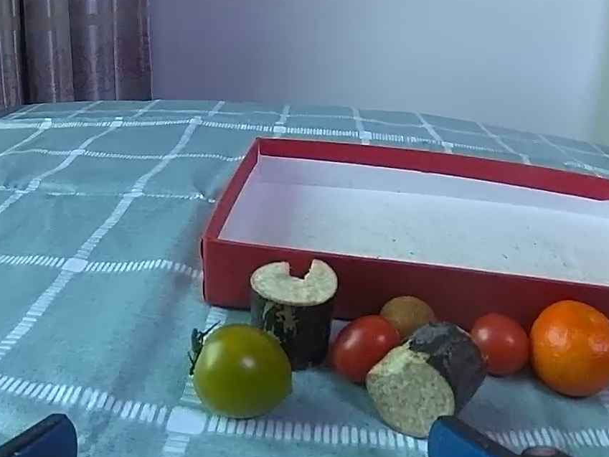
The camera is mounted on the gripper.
**Is the red box located at (465, 234) on the right-hand or left-hand side of the dark cut cylinder located at (290, 305) in this picture?**
right

**I need the red box located at (465, 234) at the green tomato located at (242, 374). Do I move it left or right in the picture?**
left

**Within the camera frame, is the dark cut cylinder located at (290, 305) situated up or down from the red box located at (465, 234)?**
down

